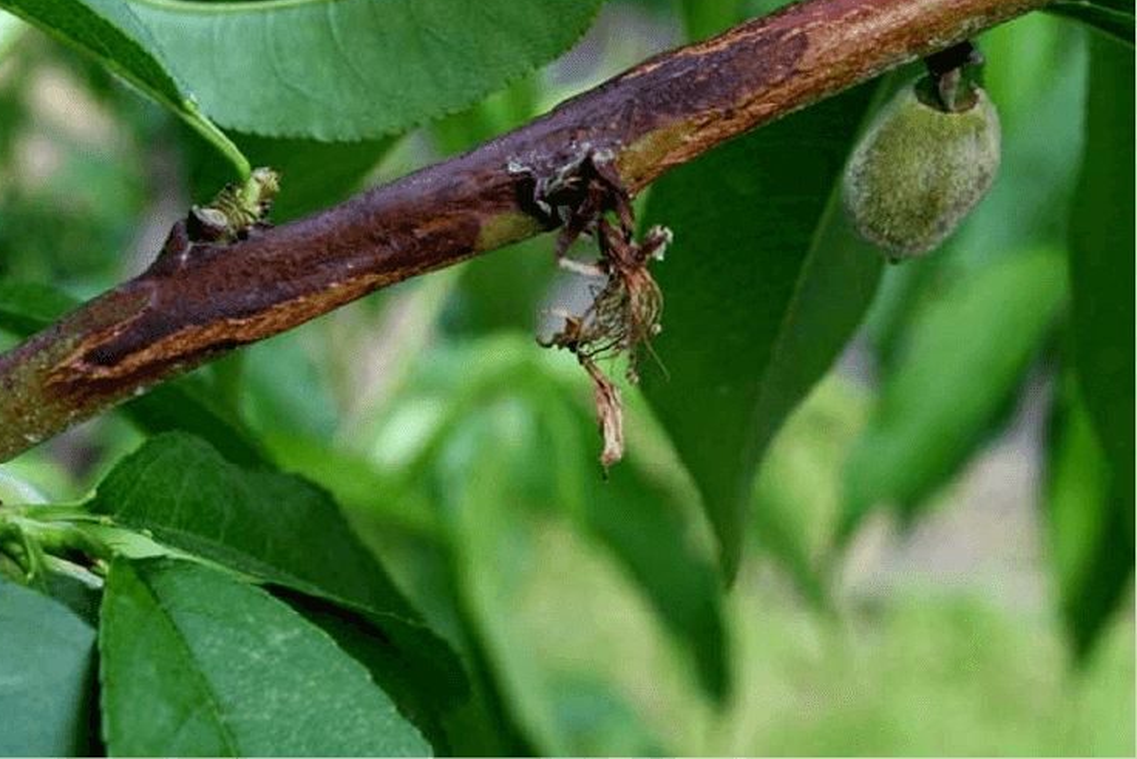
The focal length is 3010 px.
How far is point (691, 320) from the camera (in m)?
0.398
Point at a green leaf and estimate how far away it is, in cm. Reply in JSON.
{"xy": [431, 5], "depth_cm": 35.0}
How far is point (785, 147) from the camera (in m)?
0.391
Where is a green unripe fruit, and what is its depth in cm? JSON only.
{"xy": [921, 169], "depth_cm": 34.2}
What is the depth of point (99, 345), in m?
0.312
